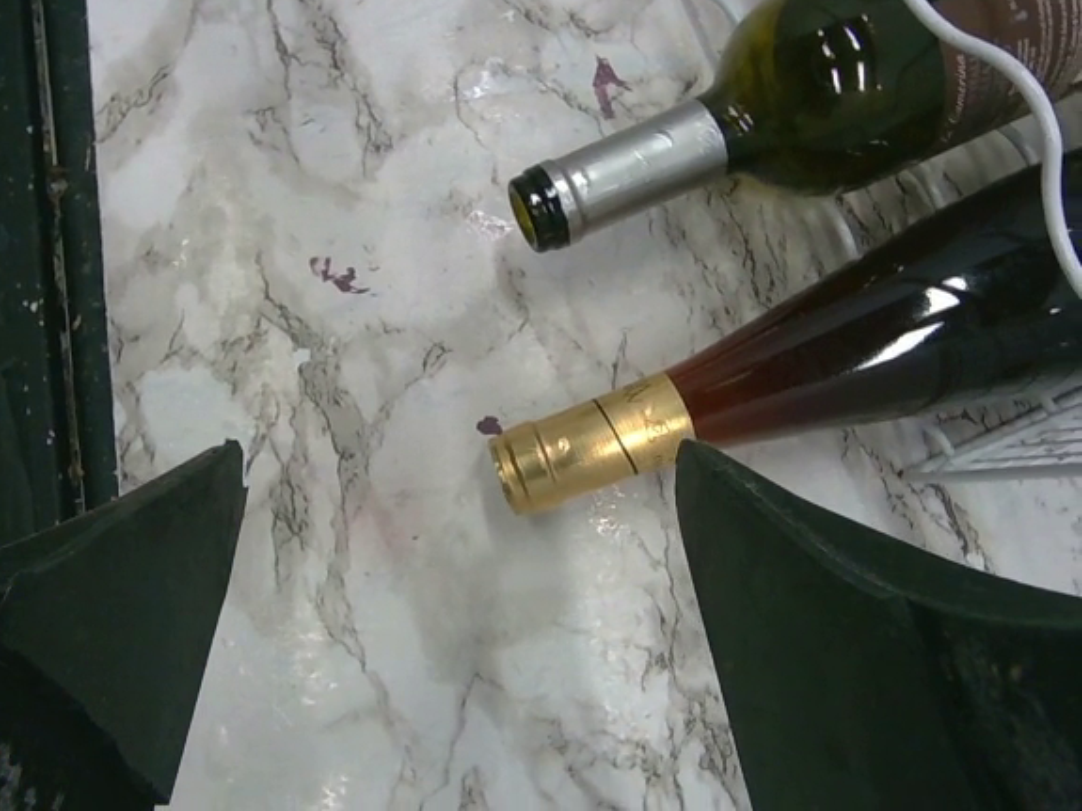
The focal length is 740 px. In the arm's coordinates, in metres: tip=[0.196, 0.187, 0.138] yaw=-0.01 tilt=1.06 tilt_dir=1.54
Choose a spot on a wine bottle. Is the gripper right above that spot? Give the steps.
Wine bottle: at (838, 91)
Spot straight below the gripper: (459, 483)
Error right in the picture ≈ 0.122 m
Error up in the picture ≈ 0.118 m
Picture right, in the arm's axes = (cos(yaw), sin(yaw)) = (cos(-0.01), sin(-0.01)) = (1.000, -0.010)
Picture up, in the arm's axes = (-sin(yaw), cos(yaw)) = (0.010, 1.000)
Move = error right * picture right + error up * picture up = 0.122 * (1.000, -0.010) + 0.118 * (0.010, 1.000) = (0.123, 0.117) m
Target = tip + move = (0.196, 0.187) + (0.123, 0.117) = (0.319, 0.304) m
Length of the move = sqrt(0.123^2 + 0.117^2) = 0.170 m
Lined up (within 0.02 m)? 0.170 >= 0.02, so no
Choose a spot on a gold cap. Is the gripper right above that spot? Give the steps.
Gold cap: at (627, 433)
Spot straight below the gripper: (459, 483)
Error right in the picture ≈ 0.053 m
Error up in the picture ≈ 0.013 m
Picture right, in the arm's axes = (cos(yaw), sin(yaw)) = (cos(-0.01), sin(-0.01)) = (1.000, -0.010)
Picture up, in the arm's axes = (-sin(yaw), cos(yaw)) = (0.010, 1.000)
Move = error right * picture right + error up * picture up = 0.053 * (1.000, -0.010) + 0.013 * (0.010, 1.000) = (0.053, 0.012) m
Target = tip + move = (0.196, 0.187) + (0.053, 0.012) = (0.249, 0.199) m
Length of the move = sqrt(0.053^2 + 0.012^2) = 0.054 m
Lined up (within 0.02 m)? 0.054 >= 0.02, so no
